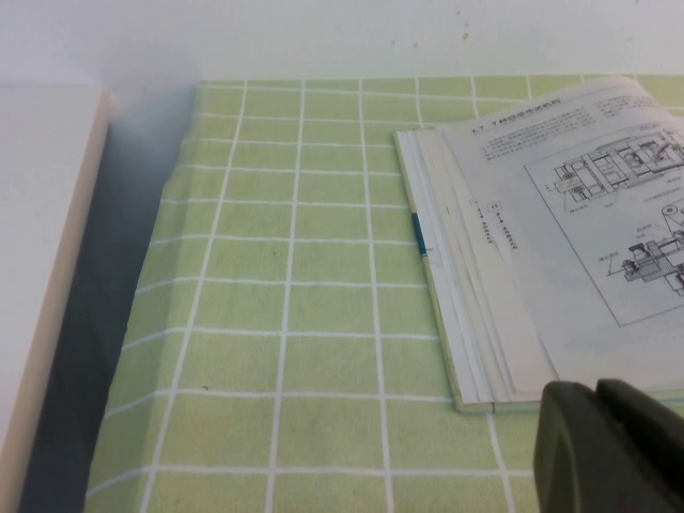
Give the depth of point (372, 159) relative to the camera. About 0.459 metres from the camera.
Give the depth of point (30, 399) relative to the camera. About 0.312 metres from the camera.
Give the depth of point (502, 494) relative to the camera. About 0.261 metres from the camera.
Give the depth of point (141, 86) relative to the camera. About 0.546 metres from the camera.
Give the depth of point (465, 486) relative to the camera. About 0.264 metres from the camera.
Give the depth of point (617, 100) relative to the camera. About 0.458 metres from the camera.
